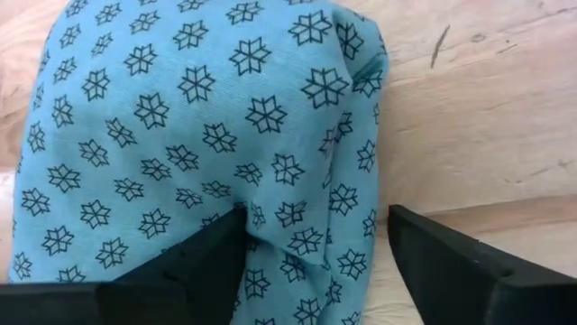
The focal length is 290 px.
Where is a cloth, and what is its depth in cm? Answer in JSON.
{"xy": [203, 113], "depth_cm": 8.5}
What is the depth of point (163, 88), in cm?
8.6
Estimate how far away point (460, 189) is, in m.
0.09
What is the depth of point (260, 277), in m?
0.10
